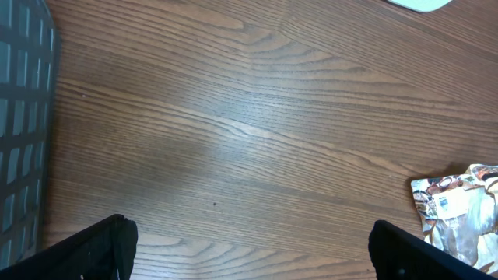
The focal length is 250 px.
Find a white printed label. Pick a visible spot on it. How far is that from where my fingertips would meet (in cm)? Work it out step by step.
Where the fingertips would meet: at (248, 230), depth ≈ 9.5 cm
White printed label: at (452, 199), depth ≈ 37.7 cm
Ahead = object depth - fingertip depth = 37.7 - 9.5 = 28.2 cm
Right of the fingertips ≈ 30.5 cm
Down from the fingertips ≈ 5.5 cm
Straight-line distance = sqrt(ahead^2 + right^2 + down^2) = sqrt(28.2^2 + 30.5^2 + 5.5^2) = 41.9 cm
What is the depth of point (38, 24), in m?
0.208
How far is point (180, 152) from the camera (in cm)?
31.2
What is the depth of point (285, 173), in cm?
34.7
